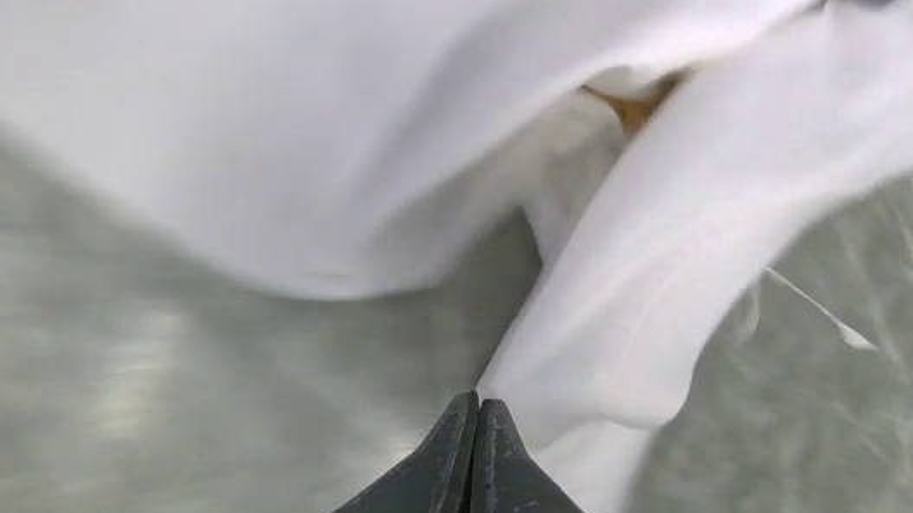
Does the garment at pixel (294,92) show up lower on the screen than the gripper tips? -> No.
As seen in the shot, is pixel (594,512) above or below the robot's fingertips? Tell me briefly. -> In the shot, pixel (594,512) is below the robot's fingertips.
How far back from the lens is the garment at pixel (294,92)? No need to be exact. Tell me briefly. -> 21 cm or so.
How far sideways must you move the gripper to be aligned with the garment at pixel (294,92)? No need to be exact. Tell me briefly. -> My estimate is 6 cm to the left.
